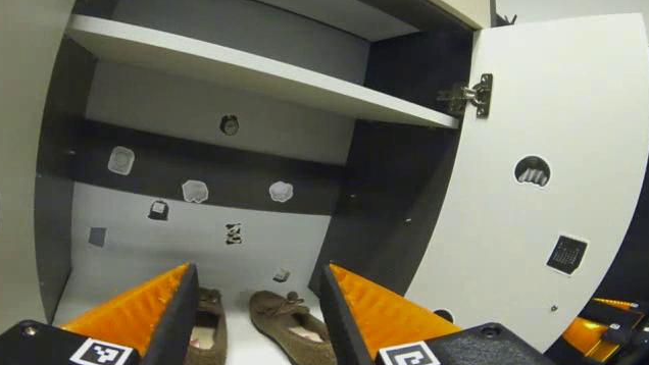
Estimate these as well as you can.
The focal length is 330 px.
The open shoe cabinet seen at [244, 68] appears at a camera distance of 11 inches.
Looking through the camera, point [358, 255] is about 23 inches away.
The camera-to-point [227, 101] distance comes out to 19 inches.
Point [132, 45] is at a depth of 9 inches.
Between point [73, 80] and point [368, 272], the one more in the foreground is point [73, 80].
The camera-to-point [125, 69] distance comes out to 15 inches.
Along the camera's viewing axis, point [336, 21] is 20 inches out.
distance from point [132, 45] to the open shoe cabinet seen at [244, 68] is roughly 4 inches
